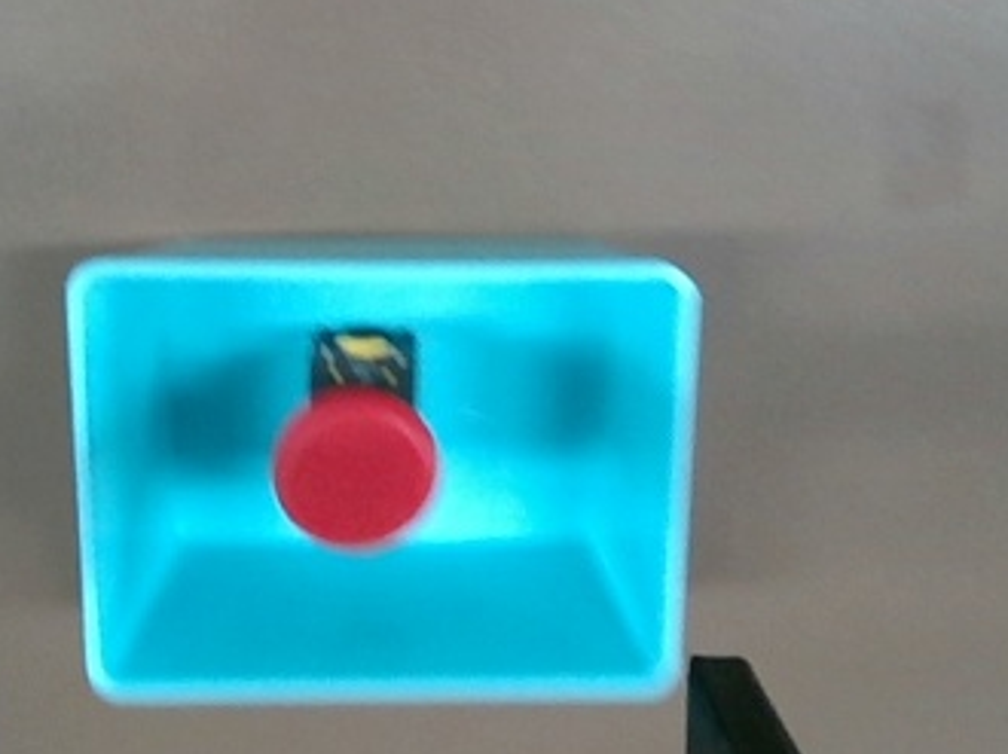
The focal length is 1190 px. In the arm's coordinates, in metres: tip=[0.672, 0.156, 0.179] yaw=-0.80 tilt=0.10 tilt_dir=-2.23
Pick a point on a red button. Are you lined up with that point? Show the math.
Red button: pixel (358, 456)
Going straight down, the gripper lands at: (366, 432)
Error right in the picture: about -0.003 m
Error up in the picture: about -0.006 m
Picture right, in the arm's axes = (cos(yaw), sin(yaw)) = (cos(-0.80), sin(-0.80)) = (0.697, -0.717)
Picture up, in the arm's axes = (-sin(yaw), cos(yaw)) = (0.717, 0.697)
Move = error right * picture right + error up * picture up = -0.003 * (0.697, -0.717) + (-0.006) * (0.717, 0.697) = (-0.006, -0.002) m
Target = tip + move = (0.672, 0.156) + (-0.006, -0.002) = (0.666, 0.154) m
Distance to move = sqrt((-0.006)^2 + (-0.002)^2) = 0.006 m
Lined up (within 0.02 m)? 0.006 < 0.02, so yes
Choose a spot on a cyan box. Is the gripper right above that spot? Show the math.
Cyan box: pixel (536, 587)
Going straight down, the gripper lands at: (366, 432)
Error right in the picture: about 0.045 m
Error up in the picture: about -0.071 m
Picture right, in the arm's axes = (cos(yaw), sin(yaw)) = (cos(-0.80), sin(-0.80)) = (0.697, -0.717)
Picture up, in the arm's axes = (-sin(yaw), cos(yaw)) = (0.717, 0.697)
Move = error right * picture right + error up * picture up = 0.045 * (0.697, -0.717) + (-0.071) * (0.717, 0.697) = (-0.020, -0.082) m
Target = tip + move = (0.672, 0.156) + (-0.020, -0.082) = (0.652, 0.074) m
Distance to move = sqrt((-0.020)^2 + (-0.082)^2) = 0.084 m
Lined up (within 0.02 m)? 0.084 >= 0.02, so no
